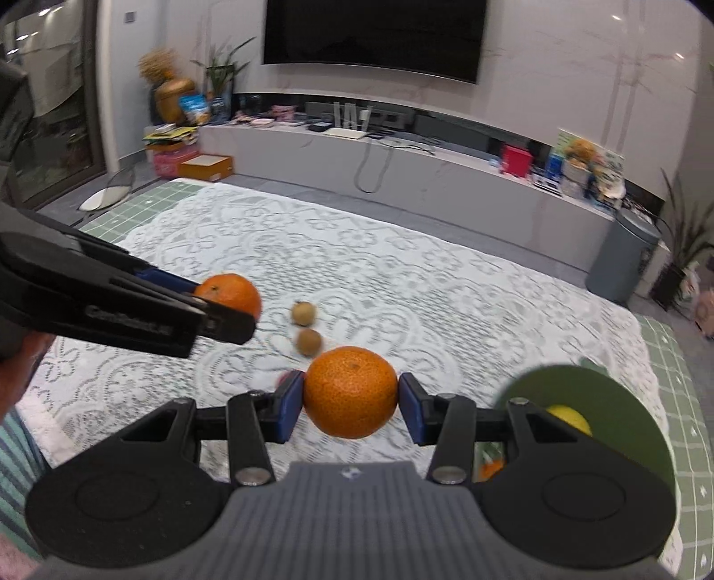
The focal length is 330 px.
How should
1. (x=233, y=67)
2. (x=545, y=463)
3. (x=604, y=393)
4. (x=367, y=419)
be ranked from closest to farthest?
(x=545, y=463) < (x=367, y=419) < (x=604, y=393) < (x=233, y=67)

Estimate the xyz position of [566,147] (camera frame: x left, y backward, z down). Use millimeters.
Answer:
(-1046, -1264, -749)

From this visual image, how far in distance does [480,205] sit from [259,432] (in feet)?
5.088

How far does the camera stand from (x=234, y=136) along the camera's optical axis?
171.2 centimetres

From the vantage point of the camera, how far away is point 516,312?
411 mm

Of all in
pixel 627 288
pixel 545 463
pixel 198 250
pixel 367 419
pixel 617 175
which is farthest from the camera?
pixel 617 175

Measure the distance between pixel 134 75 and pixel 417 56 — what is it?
2141mm

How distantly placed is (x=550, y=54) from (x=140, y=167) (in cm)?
272.8

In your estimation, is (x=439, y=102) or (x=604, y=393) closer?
(x=604, y=393)

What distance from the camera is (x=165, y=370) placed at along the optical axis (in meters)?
0.292

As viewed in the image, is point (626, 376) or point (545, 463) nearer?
point (545, 463)

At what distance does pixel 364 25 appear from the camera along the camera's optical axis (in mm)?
1229

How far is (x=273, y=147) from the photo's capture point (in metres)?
1.663

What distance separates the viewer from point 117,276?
0.311ft

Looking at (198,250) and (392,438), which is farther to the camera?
(198,250)

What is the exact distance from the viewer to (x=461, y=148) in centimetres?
154.1

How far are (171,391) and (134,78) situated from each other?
9.161 feet

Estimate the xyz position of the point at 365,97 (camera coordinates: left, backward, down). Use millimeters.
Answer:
(-74, -1552, -1087)

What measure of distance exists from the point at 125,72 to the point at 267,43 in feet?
4.311

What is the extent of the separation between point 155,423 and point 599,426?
1.062 ft

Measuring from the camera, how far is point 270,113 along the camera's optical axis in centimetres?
181.7

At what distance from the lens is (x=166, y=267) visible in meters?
0.422

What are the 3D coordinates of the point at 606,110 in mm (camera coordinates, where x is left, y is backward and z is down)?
(-1237, -1065, -924)
